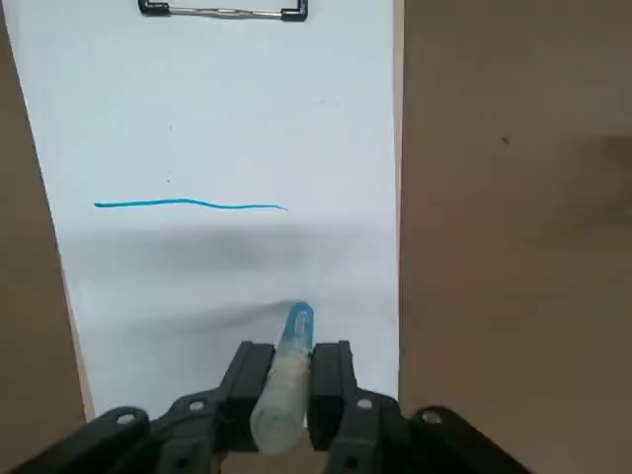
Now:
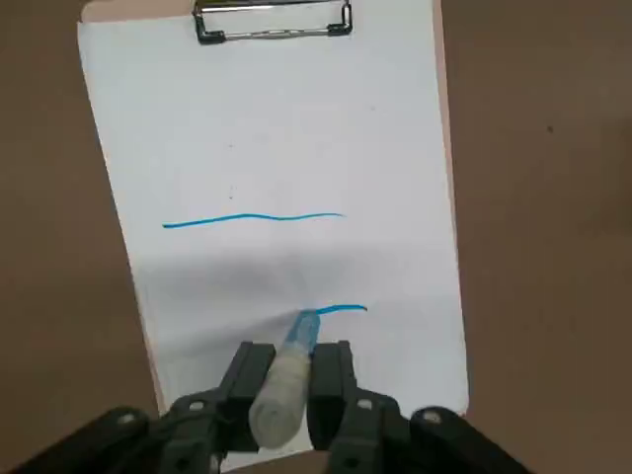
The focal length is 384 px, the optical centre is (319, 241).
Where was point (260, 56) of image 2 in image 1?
[206, 35]
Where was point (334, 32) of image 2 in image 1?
[287, 16]
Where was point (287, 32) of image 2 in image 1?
[237, 12]
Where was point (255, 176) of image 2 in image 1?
[195, 160]
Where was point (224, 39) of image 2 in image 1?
[168, 12]
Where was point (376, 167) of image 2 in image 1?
[323, 161]
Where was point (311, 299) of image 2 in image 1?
[251, 290]
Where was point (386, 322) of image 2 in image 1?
[323, 317]
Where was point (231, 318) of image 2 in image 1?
[163, 303]
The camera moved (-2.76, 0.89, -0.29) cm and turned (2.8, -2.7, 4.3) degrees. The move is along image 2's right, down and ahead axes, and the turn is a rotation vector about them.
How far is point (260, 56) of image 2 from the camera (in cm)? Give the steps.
In image 1: (206, 35)
Lens distortion: small
Without the rotation = (206, 35) rotated by (-2.8, 2.7, -4.3) degrees = (214, 69)
Parallax in x = 214 - 260 = -46 px
Pixels from centre = 214 - 319 = -105 px
Depth = (focal length * move right - pixels from centre * move ahead) / parallax = (384 * (-2.76) - (-105) * (-0.29)) / (-46) = (-1059.84 - 30.45) / (-46) = -1090.29 / (-46) = 23.7 cm
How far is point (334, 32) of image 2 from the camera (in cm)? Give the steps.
In image 1: (287, 16)
Lens distortion: small
Without the rotation = (287, 16) rotated by (-2.8, 2.7, -4.3) degrees = (290, 44)
Parallax in x = 290 - 334 = -44 px
Pixels from centre = 290 - 319 = -29 px
Depth = (focal length * move right - pixels from centre * move ahead) / parallax = (384 * (-2.76) - (-29) * (-0.29)) / (-44) = (-1059.84 - 8.41) / (-44) = -1068.25 / (-44) = 24.3 cm
